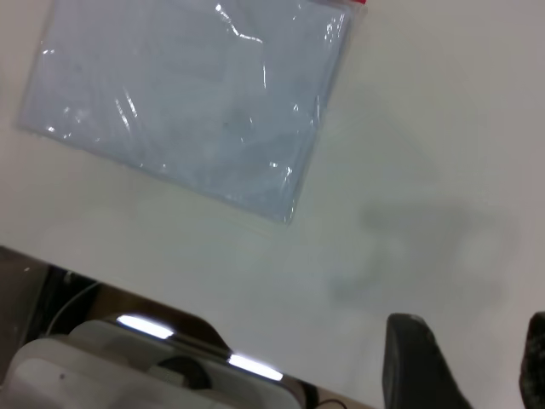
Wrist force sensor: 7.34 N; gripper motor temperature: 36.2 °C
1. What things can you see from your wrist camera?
I can see a flat plastic-wrapped packet on a pale table, dark gripper fingertips, a light-coloured machine-like object with two bright strips, and some cables.
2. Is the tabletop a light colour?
Yes, it is.
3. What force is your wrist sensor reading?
My wrist sensor is reading 7.34 N.
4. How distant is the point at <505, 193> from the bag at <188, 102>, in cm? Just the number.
32.9
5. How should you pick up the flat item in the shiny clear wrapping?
Pinch it gently by an edge, since the slick plastic could slip or tear.
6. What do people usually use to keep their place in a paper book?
A bookmark.
